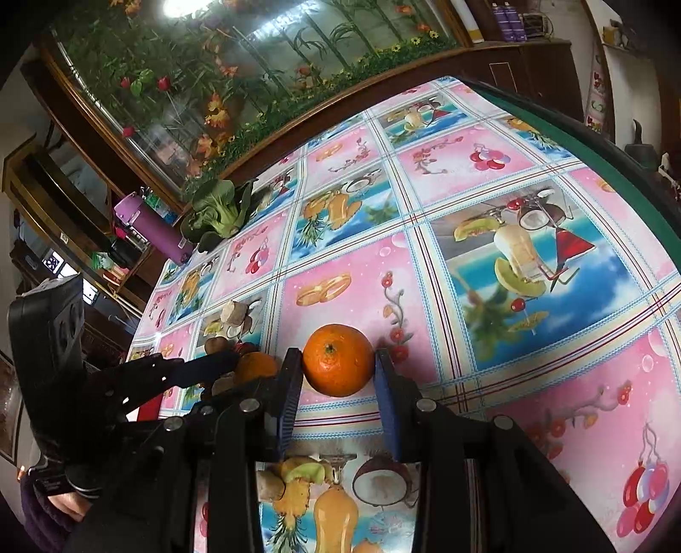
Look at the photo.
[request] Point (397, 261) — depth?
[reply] Around 7.5 inches
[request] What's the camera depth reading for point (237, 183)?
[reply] Around 46.2 inches
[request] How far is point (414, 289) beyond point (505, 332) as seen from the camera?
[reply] Around 2.0 inches
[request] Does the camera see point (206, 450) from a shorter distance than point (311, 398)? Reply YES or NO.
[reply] YES
